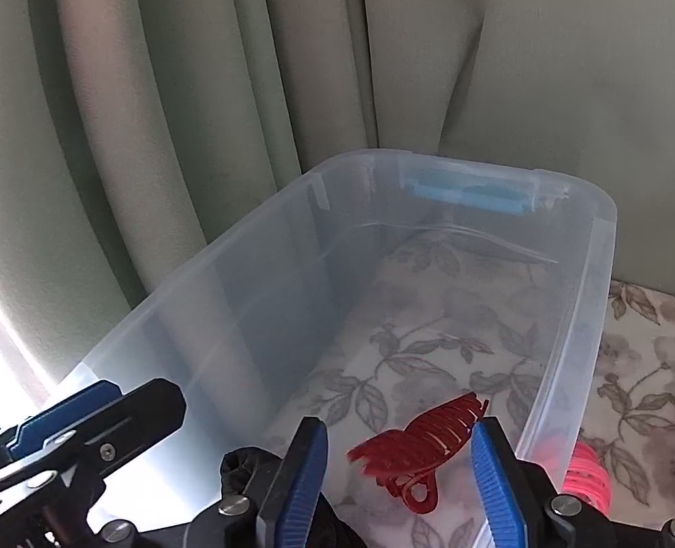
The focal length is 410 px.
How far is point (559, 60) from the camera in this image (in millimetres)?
297

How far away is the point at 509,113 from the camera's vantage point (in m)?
0.369

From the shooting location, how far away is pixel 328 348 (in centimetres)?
41.2

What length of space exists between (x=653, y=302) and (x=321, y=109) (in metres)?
0.435

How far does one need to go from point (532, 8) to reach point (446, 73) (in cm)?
11.7

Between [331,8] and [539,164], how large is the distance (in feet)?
0.856

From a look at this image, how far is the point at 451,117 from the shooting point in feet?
1.346

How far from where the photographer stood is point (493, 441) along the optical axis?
0.099m

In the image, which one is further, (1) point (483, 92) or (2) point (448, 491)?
(1) point (483, 92)

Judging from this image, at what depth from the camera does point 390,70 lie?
380 mm

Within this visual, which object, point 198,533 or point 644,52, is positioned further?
point 644,52

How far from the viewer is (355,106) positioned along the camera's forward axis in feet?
1.300

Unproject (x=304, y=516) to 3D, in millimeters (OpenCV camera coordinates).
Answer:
(-10, 57, 86)

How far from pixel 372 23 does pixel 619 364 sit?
1.402 ft

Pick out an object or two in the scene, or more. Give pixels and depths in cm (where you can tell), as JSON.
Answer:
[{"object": "floral bench", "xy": [656, 356], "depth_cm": 33.8}, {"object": "clear container", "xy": [578, 329]}]

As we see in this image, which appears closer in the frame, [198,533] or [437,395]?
[198,533]

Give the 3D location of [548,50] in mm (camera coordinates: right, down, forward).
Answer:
(180, -211, 299)

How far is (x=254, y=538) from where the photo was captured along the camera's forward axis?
0.231 feet
